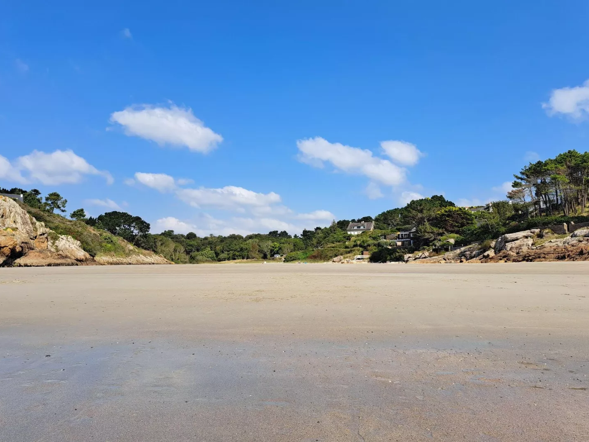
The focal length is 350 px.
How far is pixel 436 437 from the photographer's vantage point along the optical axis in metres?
2.85

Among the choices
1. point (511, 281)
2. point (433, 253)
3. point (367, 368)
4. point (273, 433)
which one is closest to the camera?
point (273, 433)

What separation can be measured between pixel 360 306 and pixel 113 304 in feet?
22.4

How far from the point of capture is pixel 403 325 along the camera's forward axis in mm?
6984

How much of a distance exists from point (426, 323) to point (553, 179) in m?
54.9

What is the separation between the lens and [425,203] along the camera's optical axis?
236 feet

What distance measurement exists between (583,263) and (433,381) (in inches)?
1004

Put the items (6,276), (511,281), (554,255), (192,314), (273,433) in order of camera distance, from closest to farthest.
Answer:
(273,433) → (192,314) → (511,281) → (6,276) → (554,255)

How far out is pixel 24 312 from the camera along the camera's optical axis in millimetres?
8763

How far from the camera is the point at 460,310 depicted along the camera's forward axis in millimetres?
8371

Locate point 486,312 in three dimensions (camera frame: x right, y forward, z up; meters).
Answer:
(4.51, 8.13, -2.14)

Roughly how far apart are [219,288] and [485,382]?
33.7ft

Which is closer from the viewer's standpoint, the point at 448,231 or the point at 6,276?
the point at 6,276

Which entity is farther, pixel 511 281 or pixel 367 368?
pixel 511 281

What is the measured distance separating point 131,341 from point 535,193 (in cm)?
6317

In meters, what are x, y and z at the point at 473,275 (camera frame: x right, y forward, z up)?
(9.19, 17.77, -2.79)

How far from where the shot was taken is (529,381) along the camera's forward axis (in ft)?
13.3

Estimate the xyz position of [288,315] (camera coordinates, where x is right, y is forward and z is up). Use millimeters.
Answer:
(-131, 7957, -2172)

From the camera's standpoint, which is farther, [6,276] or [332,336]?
[6,276]

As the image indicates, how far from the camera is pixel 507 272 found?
19061mm

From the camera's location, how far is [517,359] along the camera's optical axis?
16.0 ft

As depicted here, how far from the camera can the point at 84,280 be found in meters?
17.0

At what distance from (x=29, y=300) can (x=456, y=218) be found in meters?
66.0
